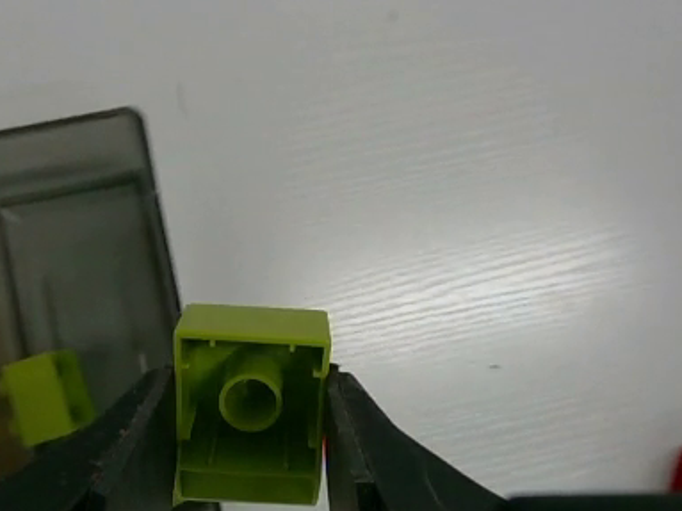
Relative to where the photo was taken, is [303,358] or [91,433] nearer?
[91,433]

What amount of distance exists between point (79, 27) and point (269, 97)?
0.288 feet

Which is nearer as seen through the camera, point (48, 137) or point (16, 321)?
point (48, 137)

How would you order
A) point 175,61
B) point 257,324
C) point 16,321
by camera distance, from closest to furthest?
point 257,324
point 16,321
point 175,61

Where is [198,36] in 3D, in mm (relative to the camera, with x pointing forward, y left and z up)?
(309, 63, 96)

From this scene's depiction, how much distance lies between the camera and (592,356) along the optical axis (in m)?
0.323

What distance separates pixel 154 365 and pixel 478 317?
0.144m

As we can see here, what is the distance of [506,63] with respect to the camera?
333 millimetres

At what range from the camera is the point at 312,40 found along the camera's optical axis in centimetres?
31.8

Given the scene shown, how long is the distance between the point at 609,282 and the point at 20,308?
0.261 m

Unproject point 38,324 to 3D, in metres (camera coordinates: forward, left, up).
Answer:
(0.281, 0.127, -0.029)

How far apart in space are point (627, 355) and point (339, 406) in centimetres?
24.8

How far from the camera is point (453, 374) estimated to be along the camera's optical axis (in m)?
0.311

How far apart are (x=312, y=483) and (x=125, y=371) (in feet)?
0.537

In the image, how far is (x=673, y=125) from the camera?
1.127ft

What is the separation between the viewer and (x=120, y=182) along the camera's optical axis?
0.293 m

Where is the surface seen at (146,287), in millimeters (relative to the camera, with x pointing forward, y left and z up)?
(291, 83, -14)

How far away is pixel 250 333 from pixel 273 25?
218 millimetres

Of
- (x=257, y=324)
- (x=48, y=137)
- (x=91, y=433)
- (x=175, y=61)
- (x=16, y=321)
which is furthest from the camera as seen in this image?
(x=175, y=61)

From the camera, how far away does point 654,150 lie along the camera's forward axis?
1.117 ft

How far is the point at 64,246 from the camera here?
11.31 inches

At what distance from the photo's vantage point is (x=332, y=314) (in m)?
0.305

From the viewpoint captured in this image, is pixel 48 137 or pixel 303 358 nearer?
pixel 303 358
